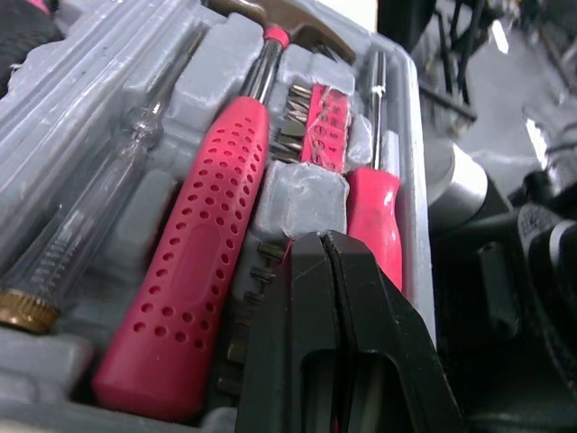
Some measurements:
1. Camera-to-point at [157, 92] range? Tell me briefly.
I'd estimate 116 mm.
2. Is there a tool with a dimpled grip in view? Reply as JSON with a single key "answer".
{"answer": "yes"}
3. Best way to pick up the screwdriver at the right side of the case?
Grip it by the handle, not the shaft.
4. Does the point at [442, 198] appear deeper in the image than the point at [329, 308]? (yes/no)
yes
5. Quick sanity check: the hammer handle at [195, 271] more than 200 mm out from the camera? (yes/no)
no
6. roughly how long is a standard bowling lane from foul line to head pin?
It's about 18.3 metres, or 60 feet.
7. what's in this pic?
A grey plastic tool case holding a pink-handled hammer, screwdrivers and a set of bits, with the black gripper jaws in front of it.
